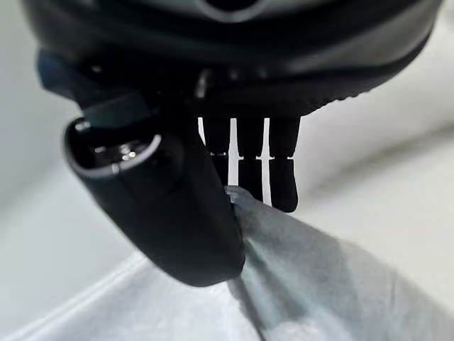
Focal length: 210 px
point 184,272 vs point 242,69 nearer camera - point 242,69
range delta point 426,325 minus point 136,206 - 128 millimetres
measured distance point 411,58 to point 190,127 - 104 millimetres
depth to point 209,206 - 74 millimetres
nearest pick (point 411,58, point 190,127) - point 190,127
spatial distance point 209,206 to point 242,69 - 44 millimetres
